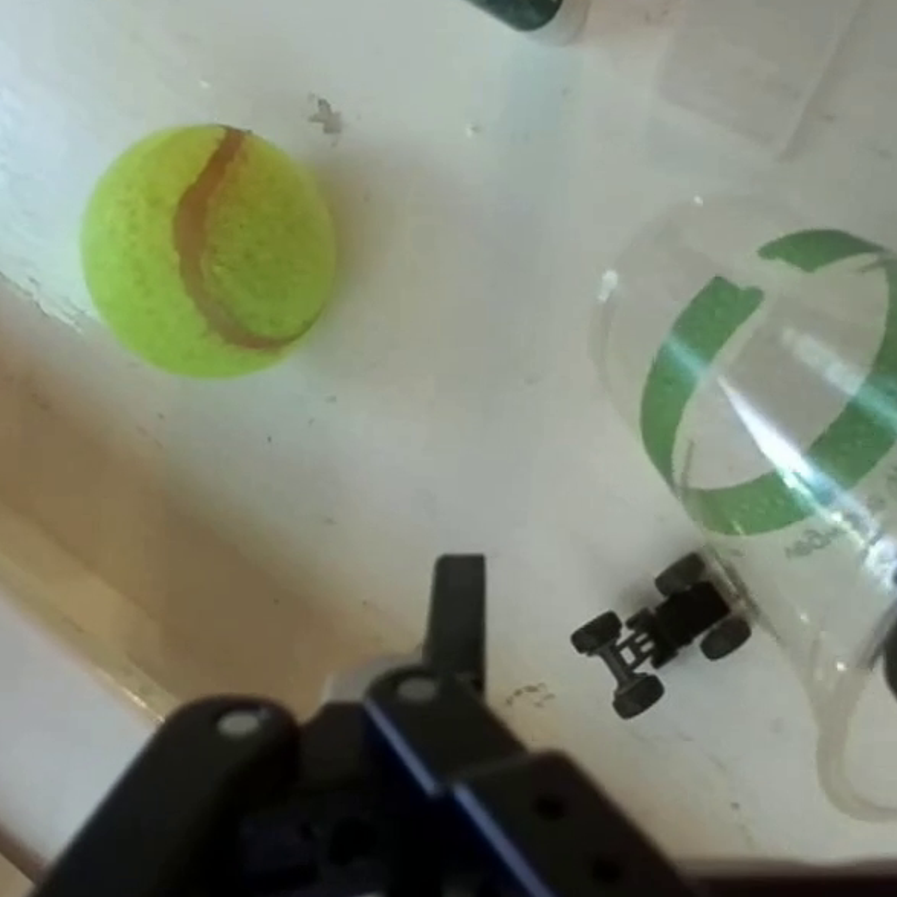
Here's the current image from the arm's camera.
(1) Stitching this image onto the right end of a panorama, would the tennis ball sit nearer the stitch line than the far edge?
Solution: yes
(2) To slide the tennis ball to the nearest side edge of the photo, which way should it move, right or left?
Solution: left
